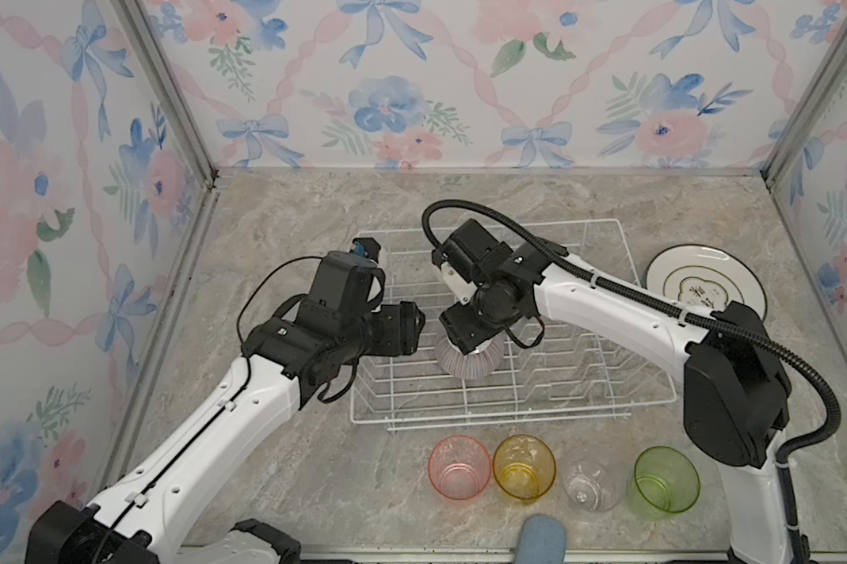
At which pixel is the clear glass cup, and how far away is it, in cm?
(595, 483), 83.4 cm
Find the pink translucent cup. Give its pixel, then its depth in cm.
(459, 466), 85.3 cm
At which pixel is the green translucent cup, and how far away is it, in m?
(665, 482), 0.837 m
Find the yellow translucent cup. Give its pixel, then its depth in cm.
(524, 465), 84.9 cm
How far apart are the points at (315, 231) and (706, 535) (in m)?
0.81
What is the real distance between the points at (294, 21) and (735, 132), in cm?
88.0
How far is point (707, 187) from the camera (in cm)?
120.8
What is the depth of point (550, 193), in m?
1.20
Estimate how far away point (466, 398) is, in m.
0.91
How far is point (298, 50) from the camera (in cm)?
104.9
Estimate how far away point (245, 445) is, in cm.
50.5
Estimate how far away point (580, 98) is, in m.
1.13
